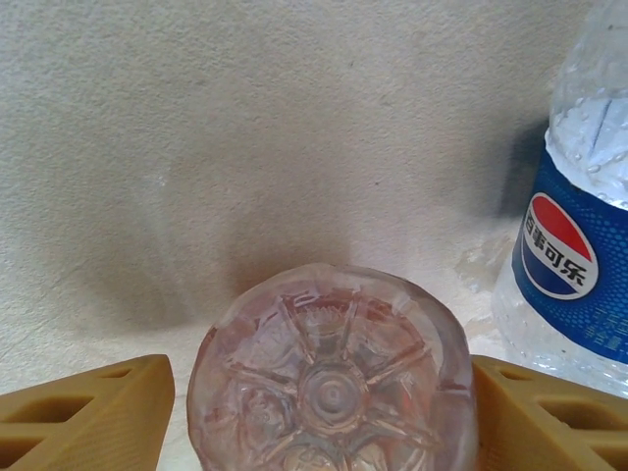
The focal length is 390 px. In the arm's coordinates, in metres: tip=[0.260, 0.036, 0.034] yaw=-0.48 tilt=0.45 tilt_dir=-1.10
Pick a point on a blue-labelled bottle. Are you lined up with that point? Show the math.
Blue-labelled bottle: pixel (579, 255)
Going straight down, the gripper lands at: (282, 296)
Gap right in the image ~ 0.059 m
Gap up in the image ~ 0.027 m
Image right, in the arm's axes = (cos(yaw), sin(yaw)) = (cos(-0.48), sin(-0.48)) = (0.887, -0.462)
Image up, in the arm's axes = (-sin(yaw), cos(yaw)) = (0.462, 0.887)
Move = gap right * image right + gap up * image up = 0.059 * (0.887, -0.462) + 0.027 * (0.462, 0.887) = (0.065, -0.003) m
Goal = tip + move = (0.260, 0.036) + (0.065, -0.003) = (0.325, 0.033) m
Length of the move = sqrt(0.065**2 + (-0.003)**2) = 0.065 m
Lined up (within 0.02 m)? 0.065 >= 0.02, so no
